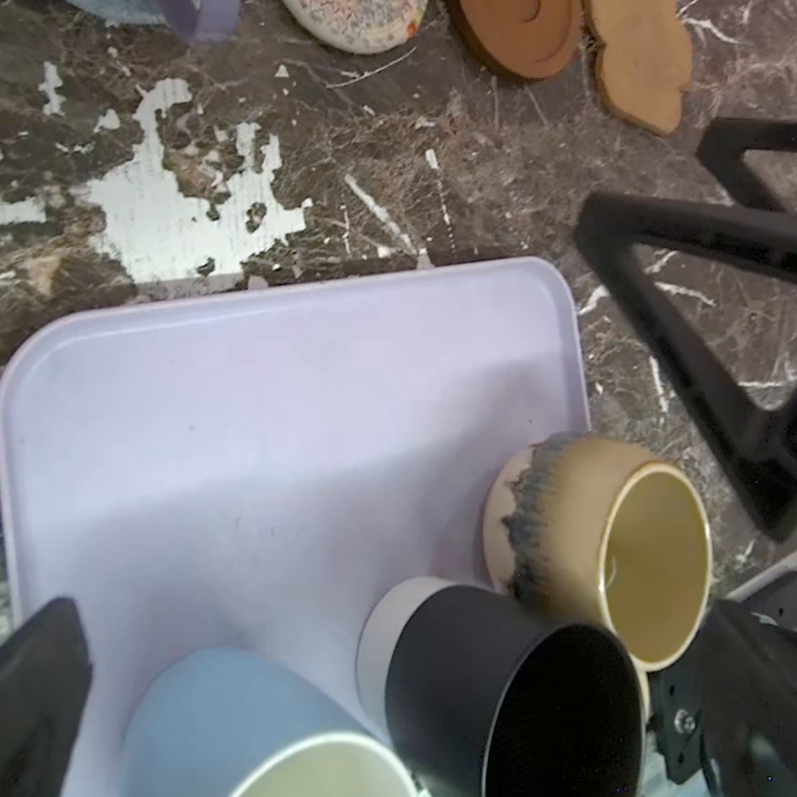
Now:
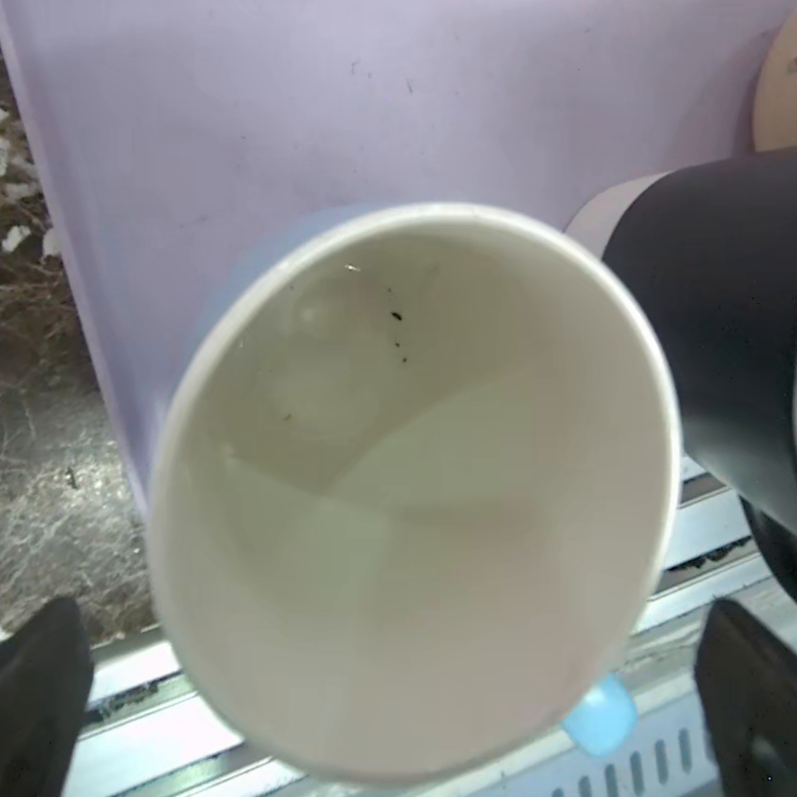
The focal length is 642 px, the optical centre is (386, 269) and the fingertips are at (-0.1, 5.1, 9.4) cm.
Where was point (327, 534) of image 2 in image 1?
out of view
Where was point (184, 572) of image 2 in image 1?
out of view
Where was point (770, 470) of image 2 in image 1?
out of view
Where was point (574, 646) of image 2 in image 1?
out of view
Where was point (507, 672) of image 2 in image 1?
out of view
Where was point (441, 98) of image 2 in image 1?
[291, 537]
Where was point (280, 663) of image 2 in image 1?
out of view
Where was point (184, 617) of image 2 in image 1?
out of view
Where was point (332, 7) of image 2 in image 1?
[225, 482]
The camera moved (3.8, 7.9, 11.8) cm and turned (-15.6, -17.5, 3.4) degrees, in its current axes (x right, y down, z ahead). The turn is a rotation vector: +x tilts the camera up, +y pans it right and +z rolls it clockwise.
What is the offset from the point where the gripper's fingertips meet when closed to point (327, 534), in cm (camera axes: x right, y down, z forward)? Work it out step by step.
In image 1: out of view, so can't triangulate
Estimated depth ≈ 14.5 cm
Right of the camera ≈ -1.3 cm
Down from the camera ≈ 5.6 cm
Offset = (right, down, depth) - fingertips = (-1.3, 5.6, 14.5) - (-0.1, 5.1, 9.4) = (-1.2, 0.5, 5.1) cm
Between the fingers? no
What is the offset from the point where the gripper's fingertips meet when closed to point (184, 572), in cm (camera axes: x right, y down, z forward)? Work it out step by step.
In image 1: out of view, so can't triangulate
Estimated depth ≈ 8.9 cm
Right of the camera ≈ -2.8 cm
Down from the camera ≈ 3.9 cm
Offset = (right, down, depth) - fingertips = (-2.8, 3.9, 8.9) - (-0.1, 5.1, 9.4) = (-2.7, -1.2, -0.5) cm
Between the fingers? maybe
